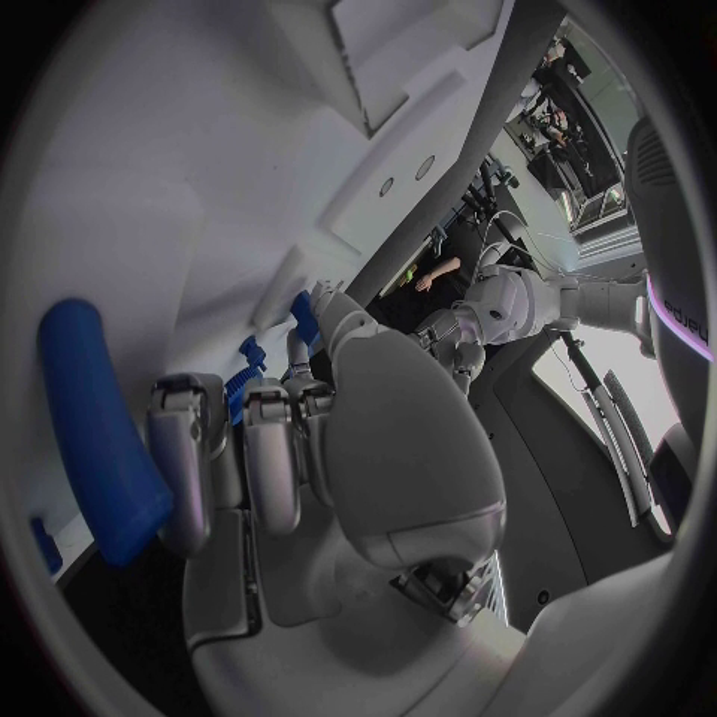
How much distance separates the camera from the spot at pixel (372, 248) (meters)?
0.20

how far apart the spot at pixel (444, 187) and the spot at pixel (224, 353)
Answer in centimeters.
37

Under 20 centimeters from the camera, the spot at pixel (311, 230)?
Yes.

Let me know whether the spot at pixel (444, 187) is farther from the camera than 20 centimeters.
Yes.

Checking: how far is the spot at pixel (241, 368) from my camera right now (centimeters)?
15

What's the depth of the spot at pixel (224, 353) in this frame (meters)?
0.11

